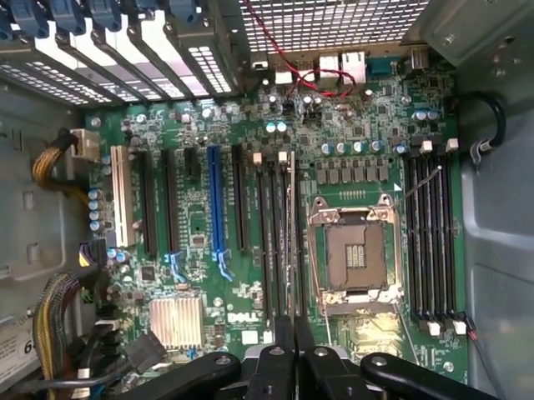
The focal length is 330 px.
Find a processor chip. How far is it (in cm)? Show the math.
Location: (355, 246)
Edge pixels: (354, 225), (358, 291)
Apparent size = sqrt((358 - 354)^2 + (291 - 225)^2) = 66 px
Physical size ≈ 5.6 cm
Depth = focal length * physical size / apparent size = 330 * 5.6 / 66 = 28.0 cm
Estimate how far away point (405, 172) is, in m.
0.273
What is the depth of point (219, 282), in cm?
28.9
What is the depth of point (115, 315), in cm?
29.5
